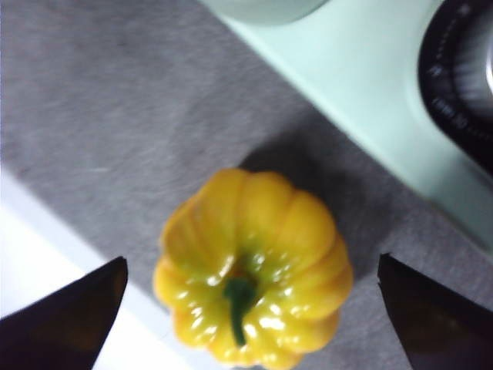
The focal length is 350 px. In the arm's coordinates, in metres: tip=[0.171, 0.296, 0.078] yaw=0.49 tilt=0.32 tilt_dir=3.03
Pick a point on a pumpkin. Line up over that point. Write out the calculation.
Pumpkin: at (254, 266)
Where the gripper would land: (256, 265)
Gap right in the image ~ 0.000 m
Gap up in the image ~ -0.001 m
Image right, in the arm's axes = (cos(yaw), sin(yaw)) = (cos(0.49), sin(0.49)) = (0.882, 0.471)
Image up, in the arm's axes = (-sin(yaw), cos(yaw)) = (-0.471, 0.882)
Move = gap right * image right + gap up * image up = 0.000 * (0.882, 0.471) + (-0.001) * (-0.471, 0.882) = (0.000, -0.001) m
Target = tip + move = (0.171, 0.296) + (0.000, -0.001) = (0.171, 0.295) m
Length of the move = sqrt(0.000**2 + (-0.001)**2) = 0.001 m
Already lined up (within 0.02 m)? 0.001 < 0.02, so yes
